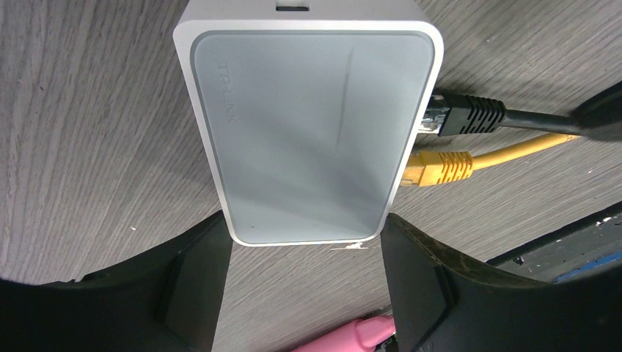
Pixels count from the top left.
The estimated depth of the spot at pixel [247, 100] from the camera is 9 centimetres.
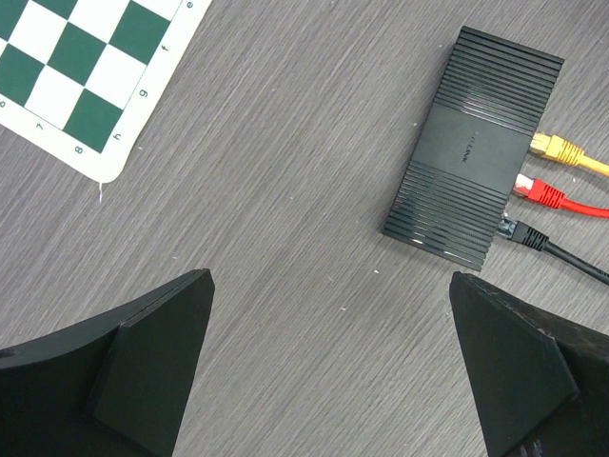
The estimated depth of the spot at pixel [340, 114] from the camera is 29 centimetres.
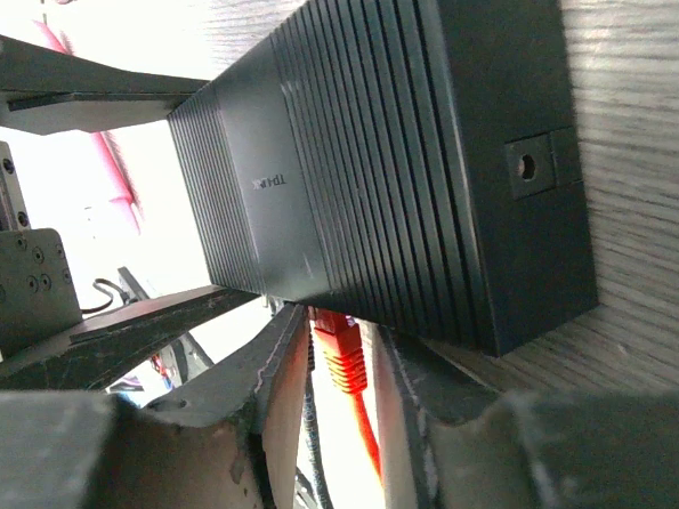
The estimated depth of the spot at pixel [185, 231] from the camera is 31 centimetres.
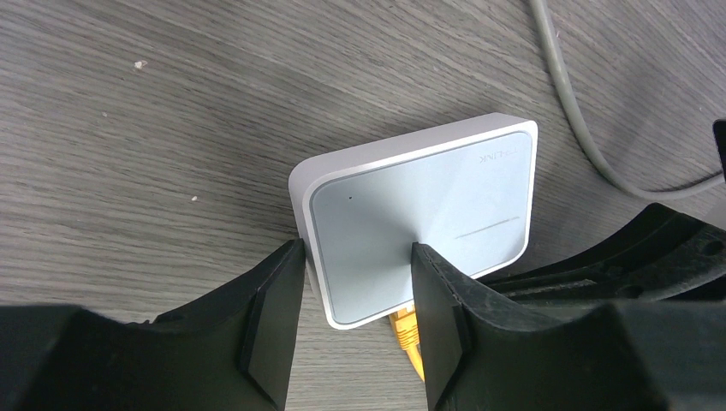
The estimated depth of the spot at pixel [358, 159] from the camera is 13 centimetres.
